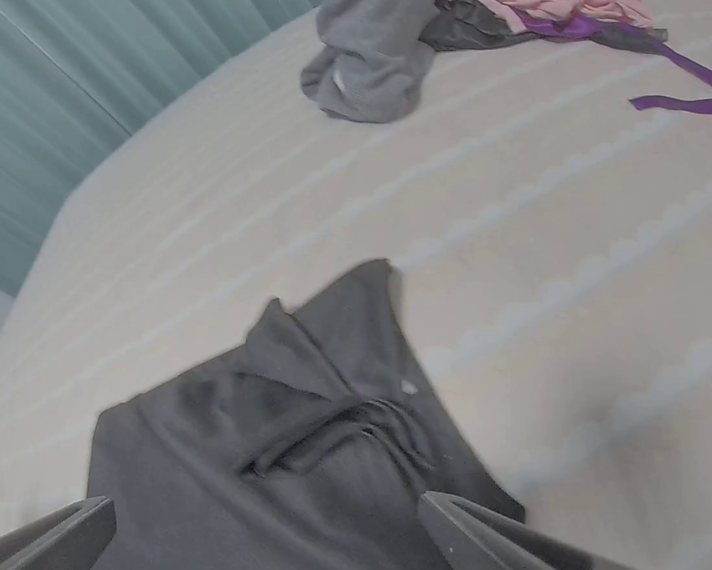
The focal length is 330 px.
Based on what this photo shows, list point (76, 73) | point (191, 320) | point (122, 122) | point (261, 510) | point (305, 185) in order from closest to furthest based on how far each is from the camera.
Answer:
point (261, 510) → point (191, 320) → point (305, 185) → point (76, 73) → point (122, 122)

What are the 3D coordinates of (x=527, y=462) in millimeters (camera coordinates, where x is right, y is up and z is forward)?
(90, -83, 151)

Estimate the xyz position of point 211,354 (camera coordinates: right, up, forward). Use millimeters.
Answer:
(-120, -58, 260)

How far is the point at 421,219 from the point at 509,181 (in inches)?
2.96

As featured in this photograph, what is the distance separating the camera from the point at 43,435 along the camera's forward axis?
0.936ft

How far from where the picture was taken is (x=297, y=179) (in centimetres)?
36.2

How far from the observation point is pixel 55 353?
0.383 metres

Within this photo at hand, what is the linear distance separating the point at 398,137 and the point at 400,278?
0.565 ft

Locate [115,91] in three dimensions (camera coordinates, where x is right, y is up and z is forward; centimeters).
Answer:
(-98.5, 91.8, 114.7)

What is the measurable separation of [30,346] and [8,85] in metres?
1.438

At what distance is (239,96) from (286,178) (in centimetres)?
44.8

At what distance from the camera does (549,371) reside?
0.569ft

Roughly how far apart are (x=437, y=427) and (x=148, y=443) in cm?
21.3

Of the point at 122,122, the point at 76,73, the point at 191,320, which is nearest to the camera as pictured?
the point at 191,320

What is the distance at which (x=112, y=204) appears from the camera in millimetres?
660

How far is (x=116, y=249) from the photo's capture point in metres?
0.483

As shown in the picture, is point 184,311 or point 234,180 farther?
point 234,180

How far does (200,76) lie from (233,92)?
2.653 feet

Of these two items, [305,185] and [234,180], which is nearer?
[305,185]

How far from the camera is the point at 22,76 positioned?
89.2 cm

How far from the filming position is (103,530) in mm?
58

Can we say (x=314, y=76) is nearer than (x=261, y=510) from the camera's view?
No

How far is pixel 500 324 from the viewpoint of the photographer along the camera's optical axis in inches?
7.81
